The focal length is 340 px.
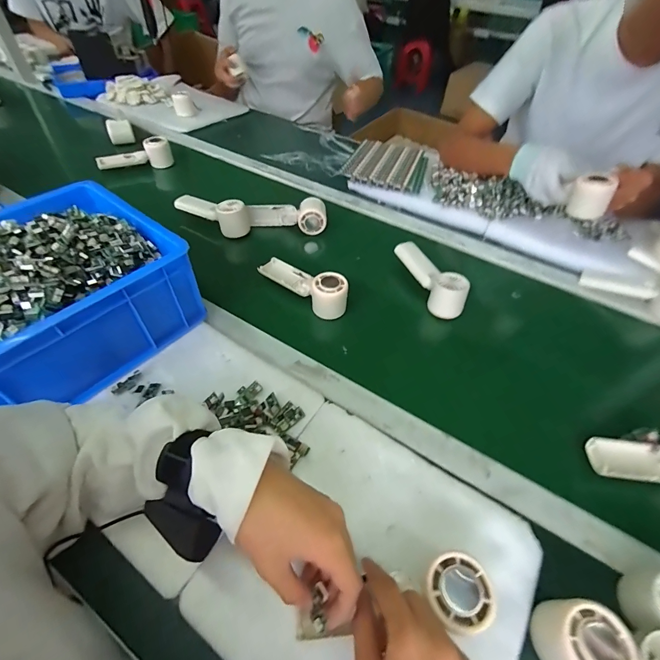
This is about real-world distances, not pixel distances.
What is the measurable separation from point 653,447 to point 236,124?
1.217 meters

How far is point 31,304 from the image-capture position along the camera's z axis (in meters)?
0.346

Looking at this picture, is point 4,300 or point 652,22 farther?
point 652,22

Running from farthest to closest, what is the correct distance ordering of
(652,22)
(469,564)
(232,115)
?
(232,115)
(652,22)
(469,564)

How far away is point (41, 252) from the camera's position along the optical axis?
0.375 meters

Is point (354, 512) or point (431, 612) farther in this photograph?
point (354, 512)

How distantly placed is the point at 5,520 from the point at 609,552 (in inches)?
20.91

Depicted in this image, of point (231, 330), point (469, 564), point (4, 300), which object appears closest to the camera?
point (469, 564)

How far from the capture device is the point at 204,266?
27.64 inches

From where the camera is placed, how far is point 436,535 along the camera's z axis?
1.145ft

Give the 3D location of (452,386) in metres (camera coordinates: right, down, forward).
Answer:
(0.213, 0.097, 0.600)

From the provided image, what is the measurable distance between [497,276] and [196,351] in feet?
1.955

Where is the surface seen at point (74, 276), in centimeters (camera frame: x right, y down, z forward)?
(-27.9, -5.8, 37.5)

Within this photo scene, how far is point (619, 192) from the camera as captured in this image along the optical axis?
601mm

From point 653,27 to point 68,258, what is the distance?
988mm

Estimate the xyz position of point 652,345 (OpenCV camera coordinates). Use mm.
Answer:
(569, 28, 613)

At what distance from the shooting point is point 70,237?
401mm

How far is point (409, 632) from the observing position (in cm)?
23.3

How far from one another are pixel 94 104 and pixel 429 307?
1.215 metres

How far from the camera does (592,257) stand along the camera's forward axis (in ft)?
2.164

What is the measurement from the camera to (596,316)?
66.2 cm

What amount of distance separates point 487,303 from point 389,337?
10.91 inches

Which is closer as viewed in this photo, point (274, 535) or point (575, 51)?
point (274, 535)
